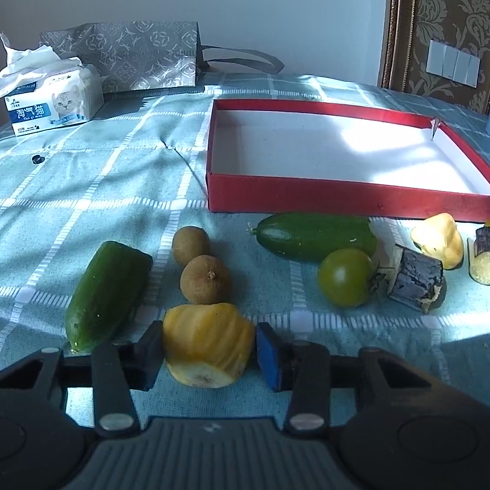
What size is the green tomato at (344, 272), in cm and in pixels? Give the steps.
True size: about 3.4 cm
Opposite edges: (338, 307), (350, 248)
Size in the image = sqrt((350 - 338)^2 + (307 - 248)^2) = 60 px
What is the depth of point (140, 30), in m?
0.429
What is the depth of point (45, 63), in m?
0.363
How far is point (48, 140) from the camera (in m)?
0.374
